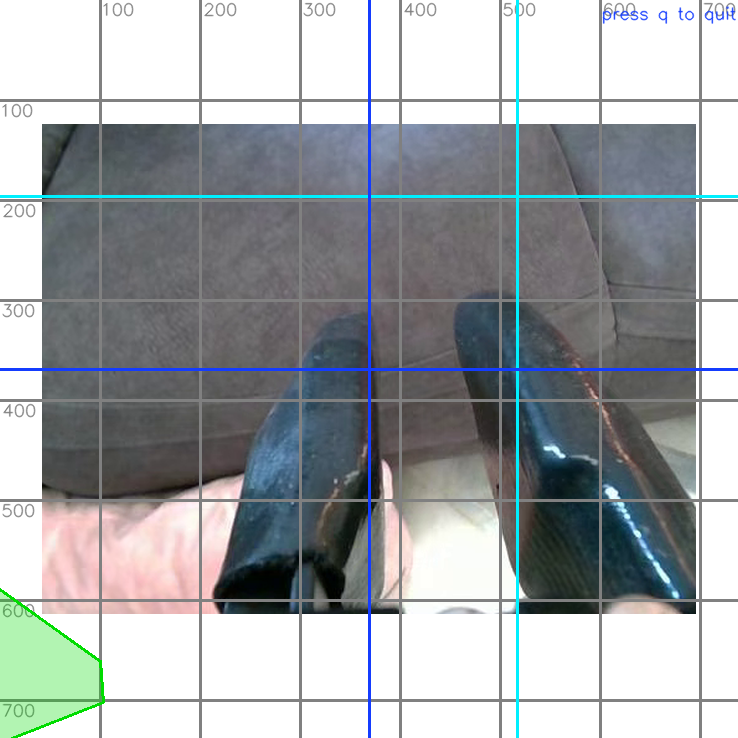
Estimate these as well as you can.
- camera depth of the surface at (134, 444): 40.2 cm
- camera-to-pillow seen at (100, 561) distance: 42.6 cm
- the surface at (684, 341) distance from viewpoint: 41.1 cm
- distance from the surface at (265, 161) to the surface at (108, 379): 21.6 cm
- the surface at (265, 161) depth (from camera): 41.5 cm
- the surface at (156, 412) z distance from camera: 38.6 cm
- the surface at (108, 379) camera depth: 37.3 cm
